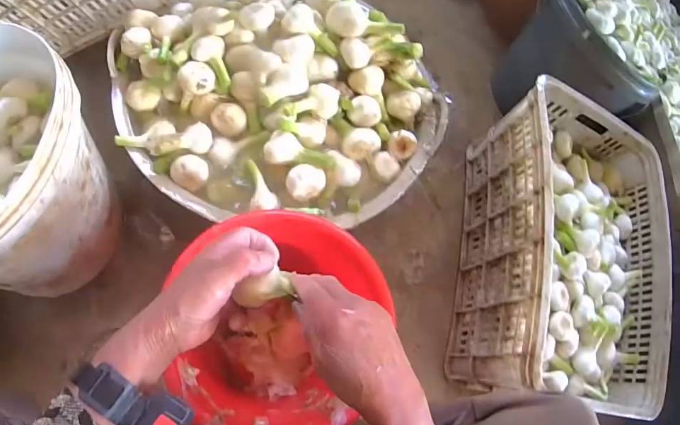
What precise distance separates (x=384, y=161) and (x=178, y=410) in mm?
479

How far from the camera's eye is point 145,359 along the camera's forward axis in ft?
0.98

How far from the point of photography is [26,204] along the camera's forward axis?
0.34 m

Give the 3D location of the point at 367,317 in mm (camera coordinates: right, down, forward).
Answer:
(22, 79, 327)

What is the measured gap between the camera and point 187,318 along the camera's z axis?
0.32 metres

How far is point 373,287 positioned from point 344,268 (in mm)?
44

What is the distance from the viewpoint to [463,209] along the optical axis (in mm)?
895

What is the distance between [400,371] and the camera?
0.32m

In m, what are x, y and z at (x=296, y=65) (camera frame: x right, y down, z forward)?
(-0.052, -0.210, 0.590)

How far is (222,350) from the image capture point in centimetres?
65.0

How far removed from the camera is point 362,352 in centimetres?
31.0

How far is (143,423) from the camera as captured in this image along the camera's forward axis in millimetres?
278

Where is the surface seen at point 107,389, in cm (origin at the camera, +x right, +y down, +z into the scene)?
(-17.2, 13.0, 27.0)

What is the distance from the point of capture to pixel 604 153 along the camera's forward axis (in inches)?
31.80

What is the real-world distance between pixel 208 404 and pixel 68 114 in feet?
1.24

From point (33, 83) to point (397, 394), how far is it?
1.950 feet
